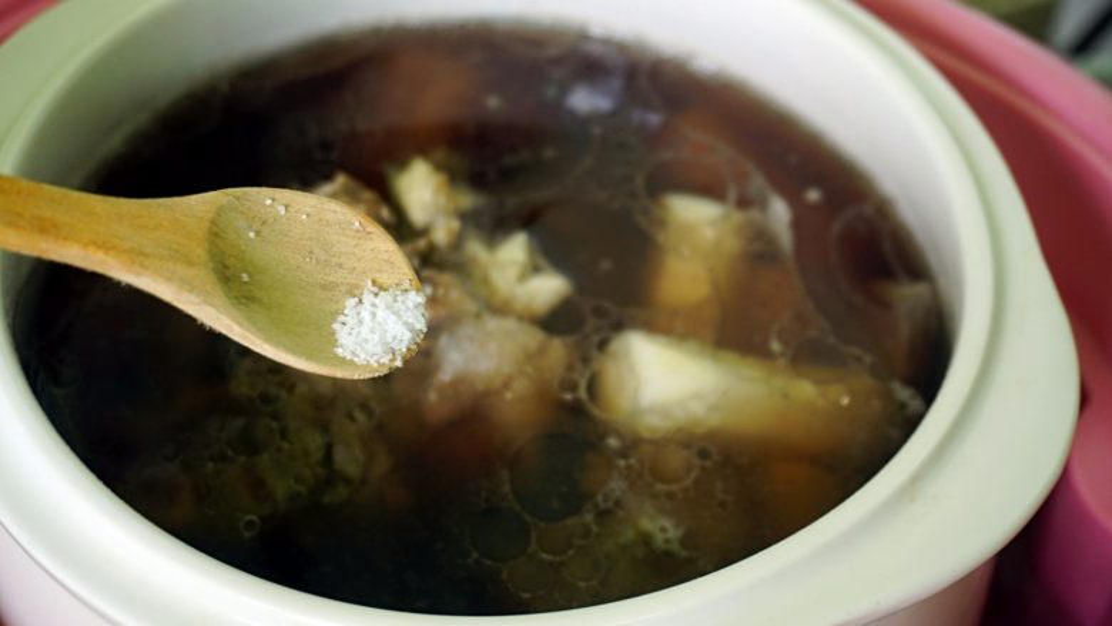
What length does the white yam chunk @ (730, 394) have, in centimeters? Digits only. 5.8
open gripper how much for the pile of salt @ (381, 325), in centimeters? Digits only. 1.7
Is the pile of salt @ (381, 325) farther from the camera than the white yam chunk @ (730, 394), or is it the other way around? white yam chunk
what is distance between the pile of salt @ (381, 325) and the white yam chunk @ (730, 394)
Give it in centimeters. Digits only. 8.1
